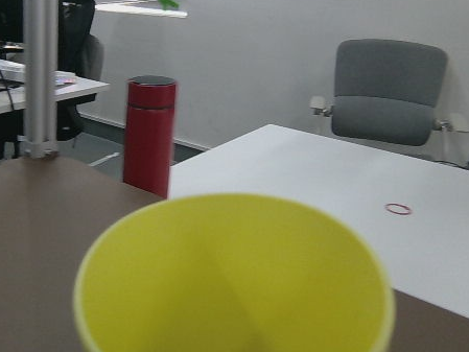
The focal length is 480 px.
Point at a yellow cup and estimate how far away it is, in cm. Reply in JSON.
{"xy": [223, 276], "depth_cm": 14.6}
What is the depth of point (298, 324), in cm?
14.0
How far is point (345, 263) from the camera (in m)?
0.128
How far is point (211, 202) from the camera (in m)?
0.145
